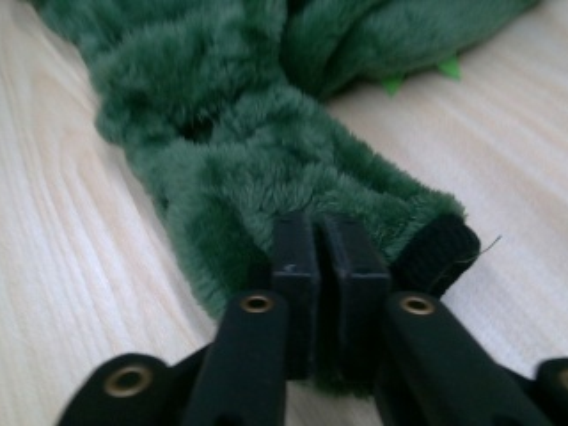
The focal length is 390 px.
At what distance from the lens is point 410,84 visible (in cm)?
14.4

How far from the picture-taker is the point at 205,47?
118 mm

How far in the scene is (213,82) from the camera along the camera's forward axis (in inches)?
4.41

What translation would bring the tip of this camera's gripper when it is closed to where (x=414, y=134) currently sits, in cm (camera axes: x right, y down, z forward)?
(3.9, -3.4, 2.3)

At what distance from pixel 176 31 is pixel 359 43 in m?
0.062

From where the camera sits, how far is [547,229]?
11.8 centimetres

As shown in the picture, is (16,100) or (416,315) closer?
(416,315)

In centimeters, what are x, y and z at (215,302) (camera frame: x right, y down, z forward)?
(-1.6, 2.0, 8.7)

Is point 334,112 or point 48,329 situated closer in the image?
point 48,329

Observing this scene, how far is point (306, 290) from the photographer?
71mm

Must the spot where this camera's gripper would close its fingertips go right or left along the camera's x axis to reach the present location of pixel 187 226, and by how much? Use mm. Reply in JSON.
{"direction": "left", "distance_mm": 29}

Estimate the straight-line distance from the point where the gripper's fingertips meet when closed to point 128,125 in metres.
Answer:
0.063

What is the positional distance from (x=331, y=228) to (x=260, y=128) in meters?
0.039

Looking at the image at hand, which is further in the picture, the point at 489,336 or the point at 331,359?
the point at 489,336

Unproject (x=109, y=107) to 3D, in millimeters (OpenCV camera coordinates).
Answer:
(-54, -32, 116)

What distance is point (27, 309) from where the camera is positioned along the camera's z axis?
121 mm

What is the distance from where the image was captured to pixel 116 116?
117 millimetres

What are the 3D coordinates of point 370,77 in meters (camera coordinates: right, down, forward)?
(0.032, -0.051, 0.145)

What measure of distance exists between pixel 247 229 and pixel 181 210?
0.017m

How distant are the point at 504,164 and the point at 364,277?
8.7 centimetres

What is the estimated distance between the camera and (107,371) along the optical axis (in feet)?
0.189

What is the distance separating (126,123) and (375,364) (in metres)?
0.097

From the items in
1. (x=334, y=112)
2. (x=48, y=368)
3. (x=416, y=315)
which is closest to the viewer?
(x=416, y=315)

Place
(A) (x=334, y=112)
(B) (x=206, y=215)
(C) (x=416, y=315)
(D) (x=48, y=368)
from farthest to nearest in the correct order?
(A) (x=334, y=112), (D) (x=48, y=368), (B) (x=206, y=215), (C) (x=416, y=315)

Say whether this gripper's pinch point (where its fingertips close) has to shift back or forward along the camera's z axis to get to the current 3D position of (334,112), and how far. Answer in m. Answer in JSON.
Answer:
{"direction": "forward", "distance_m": 0.030}

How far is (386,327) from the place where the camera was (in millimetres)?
68

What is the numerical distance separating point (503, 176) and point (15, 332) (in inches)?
6.45
